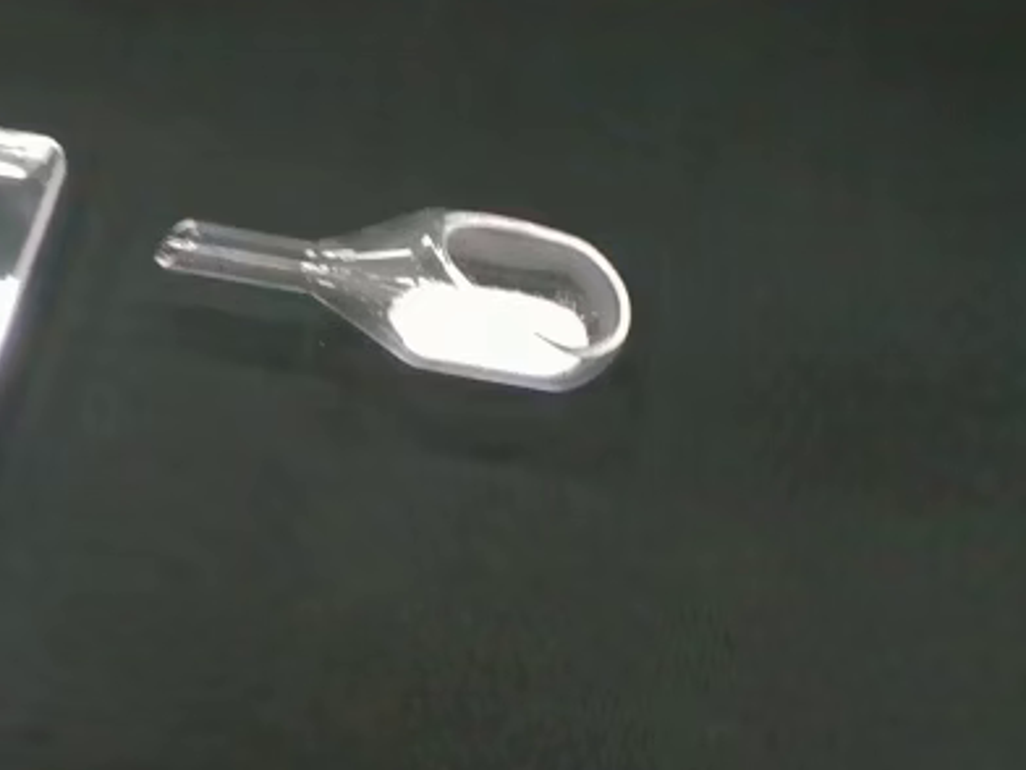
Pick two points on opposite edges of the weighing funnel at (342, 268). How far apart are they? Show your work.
Physical span ≈ 11.0 cm
Opposite edges: (170, 234), (629, 326)
Span in pixels = sqrt((629 - 170)^2 + (326 - 234)^2) = 468 px
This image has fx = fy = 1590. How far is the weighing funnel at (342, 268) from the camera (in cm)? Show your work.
Distance = focal length * physical span / span in pixels = 1590 * 11.0 / 468 = 37.4 cm
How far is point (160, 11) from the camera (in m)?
0.418
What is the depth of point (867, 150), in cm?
40.8
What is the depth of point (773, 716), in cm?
32.5
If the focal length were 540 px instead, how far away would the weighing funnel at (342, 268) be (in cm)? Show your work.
Distance = focal length * physical span / span in pixels = 540 * 11.0 / 468 = 12.7 cm
